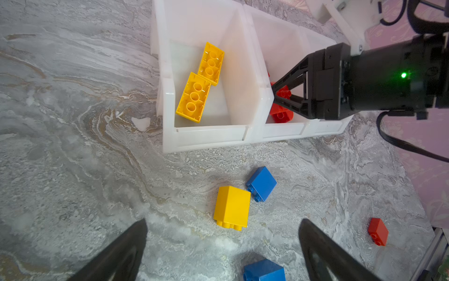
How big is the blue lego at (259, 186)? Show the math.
True size ~ 4.1 cm
Edges: (253, 195), (270, 173)
Size in pixels = sqrt((270 - 253)**2 + (195 - 173)**2) = 28 px
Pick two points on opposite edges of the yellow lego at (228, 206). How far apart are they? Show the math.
True size ~ 4.2 cm
Edges: (215, 205), (248, 210)
Size in pixels = sqrt((248 - 215)**2 + (210 - 205)**2) = 33 px
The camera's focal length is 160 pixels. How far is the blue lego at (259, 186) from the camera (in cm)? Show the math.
Distance from the camera = focal length * true size / size in pixels = 160 * 4.1 / 28 = 23.4 cm
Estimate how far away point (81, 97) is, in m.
0.18
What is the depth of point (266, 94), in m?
0.20
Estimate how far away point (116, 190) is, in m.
0.17
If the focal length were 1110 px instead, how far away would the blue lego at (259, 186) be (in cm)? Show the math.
Distance from the camera = focal length * true size / size in pixels = 1110 * 4.1 / 28 = 162.5 cm
